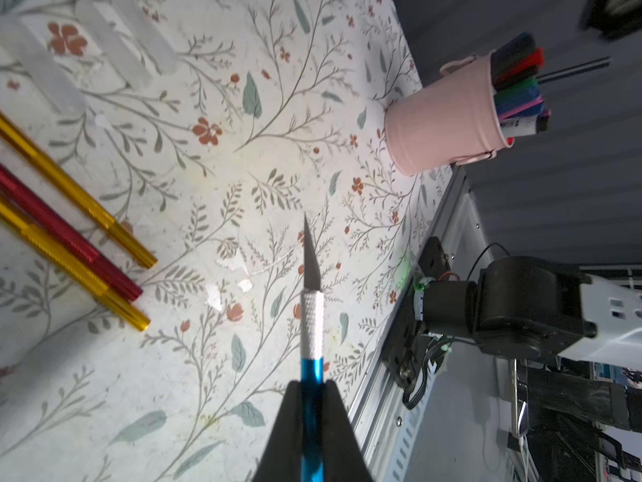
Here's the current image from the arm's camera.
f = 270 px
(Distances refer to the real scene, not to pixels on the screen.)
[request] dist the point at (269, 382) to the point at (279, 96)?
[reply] 20.9 centimeters or so.
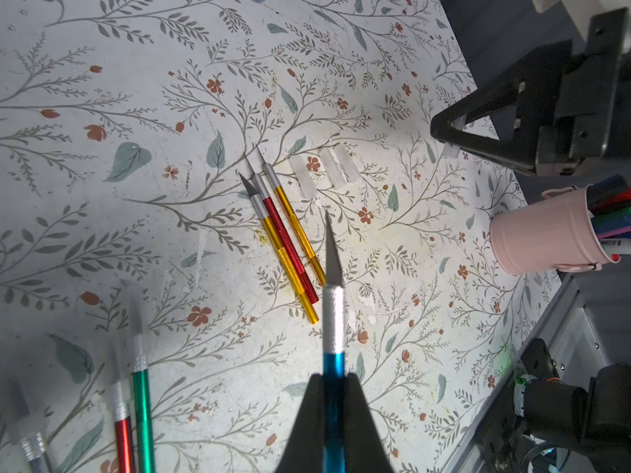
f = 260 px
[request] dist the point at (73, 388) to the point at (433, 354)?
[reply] 29.2 centimeters or so.
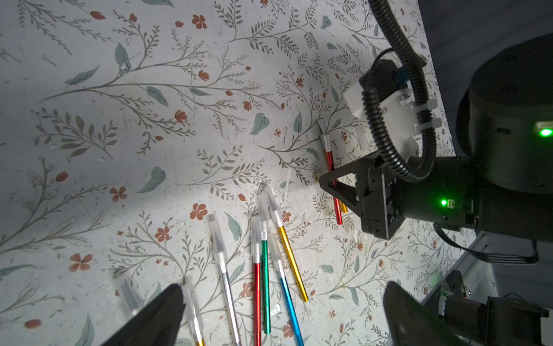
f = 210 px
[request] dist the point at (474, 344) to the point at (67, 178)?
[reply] 69.2 centimeters or so.
